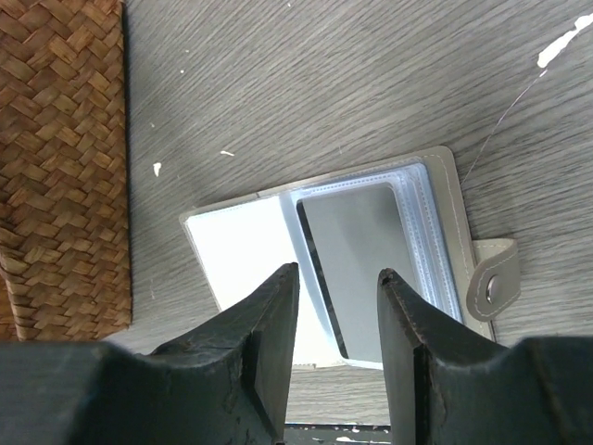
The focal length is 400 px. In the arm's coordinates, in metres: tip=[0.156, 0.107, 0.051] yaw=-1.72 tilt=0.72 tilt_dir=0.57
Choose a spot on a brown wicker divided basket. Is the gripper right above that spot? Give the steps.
Brown wicker divided basket: pixel (42, 198)
Where the gripper would land: (377, 244)
Error right in the picture: about -0.185 m
Error up in the picture: about 0.008 m
Picture right, in the arm's axes = (cos(yaw), sin(yaw)) = (cos(-1.72), sin(-1.72)) = (-0.149, -0.989)
Picture up, in the arm's axes = (-sin(yaw), cos(yaw)) = (0.989, -0.149)
Move = error right * picture right + error up * picture up = -0.185 * (-0.149, -0.989) + 0.008 * (0.989, -0.149) = (0.035, 0.182) m
New position = tip + move = (0.156, 0.107) + (0.035, 0.182) = (0.191, 0.289) m
Distance to move = sqrt(0.035^2 + 0.182^2) = 0.185 m
Lined up (within 0.02 m)? 0.185 >= 0.02, so no
